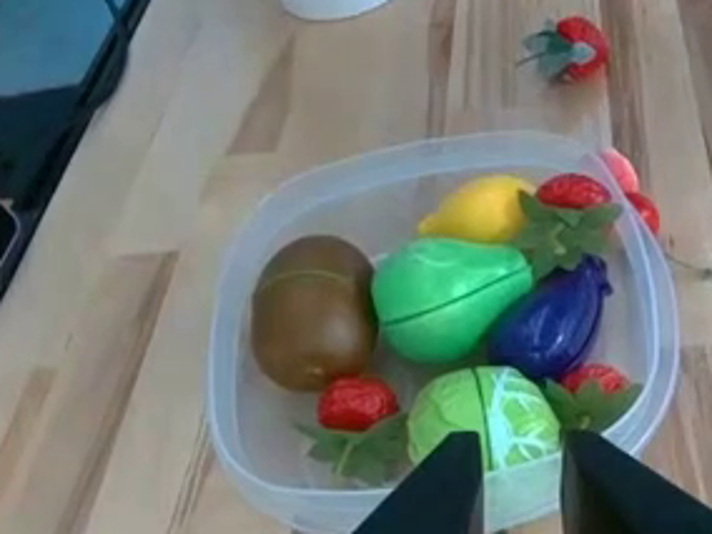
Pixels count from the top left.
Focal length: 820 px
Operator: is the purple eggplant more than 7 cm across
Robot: No.
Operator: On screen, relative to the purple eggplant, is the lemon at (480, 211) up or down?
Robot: Up.
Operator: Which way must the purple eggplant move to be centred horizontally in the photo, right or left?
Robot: Left.
